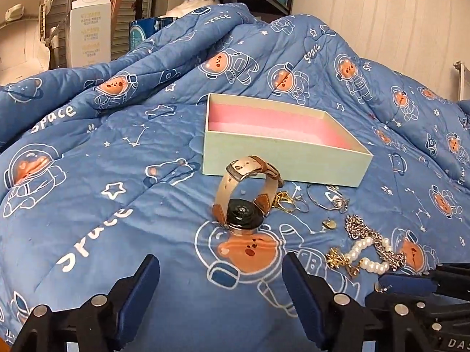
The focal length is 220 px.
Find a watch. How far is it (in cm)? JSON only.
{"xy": [241, 216], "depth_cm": 18.1}
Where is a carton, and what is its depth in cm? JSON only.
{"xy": [88, 40], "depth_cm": 39.0}
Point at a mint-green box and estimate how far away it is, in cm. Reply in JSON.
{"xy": [309, 147], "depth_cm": 21.0}
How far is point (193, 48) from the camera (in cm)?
35.7
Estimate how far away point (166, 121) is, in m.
0.32
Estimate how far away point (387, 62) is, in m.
0.87
